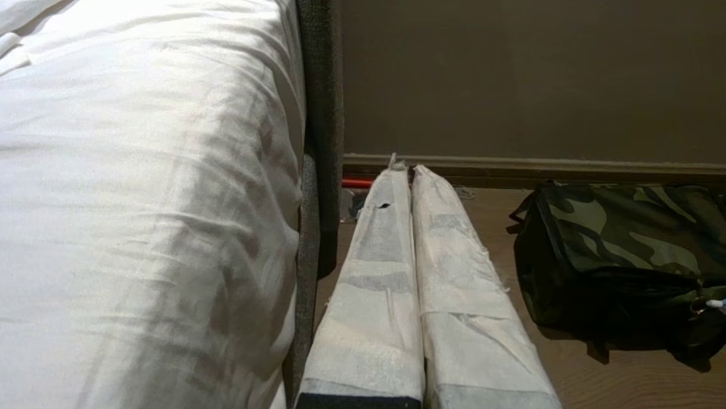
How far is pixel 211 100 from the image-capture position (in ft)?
1.098

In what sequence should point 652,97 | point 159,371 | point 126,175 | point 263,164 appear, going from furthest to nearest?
point 652,97 > point 263,164 > point 126,175 > point 159,371

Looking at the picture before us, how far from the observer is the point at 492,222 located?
1031 mm

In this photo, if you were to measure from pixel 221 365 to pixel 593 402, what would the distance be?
681 mm

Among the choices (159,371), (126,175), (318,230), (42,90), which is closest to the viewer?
(159,371)

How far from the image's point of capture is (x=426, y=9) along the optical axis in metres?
0.831

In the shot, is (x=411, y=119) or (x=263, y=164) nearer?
(x=263, y=164)

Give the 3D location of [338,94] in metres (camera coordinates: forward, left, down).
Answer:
(0.672, 0.033, -0.147)

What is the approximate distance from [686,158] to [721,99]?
0.144 metres

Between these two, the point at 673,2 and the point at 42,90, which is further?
the point at 673,2

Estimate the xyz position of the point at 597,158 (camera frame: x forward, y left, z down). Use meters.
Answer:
(1.051, -0.495, -0.096)

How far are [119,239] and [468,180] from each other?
0.918 metres

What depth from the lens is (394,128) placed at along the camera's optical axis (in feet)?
3.313

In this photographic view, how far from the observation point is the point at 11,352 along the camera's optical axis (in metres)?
0.192

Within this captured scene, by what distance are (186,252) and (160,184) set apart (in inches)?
1.70

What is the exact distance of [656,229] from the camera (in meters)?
0.791

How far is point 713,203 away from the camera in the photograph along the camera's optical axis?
0.841 m

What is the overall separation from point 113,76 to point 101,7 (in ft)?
0.358

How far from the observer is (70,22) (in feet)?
1.235

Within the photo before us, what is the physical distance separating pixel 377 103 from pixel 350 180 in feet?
0.634

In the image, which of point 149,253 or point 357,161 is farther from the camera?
point 357,161

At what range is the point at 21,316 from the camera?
203 mm

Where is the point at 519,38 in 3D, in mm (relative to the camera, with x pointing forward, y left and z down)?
(863, -270, -287)
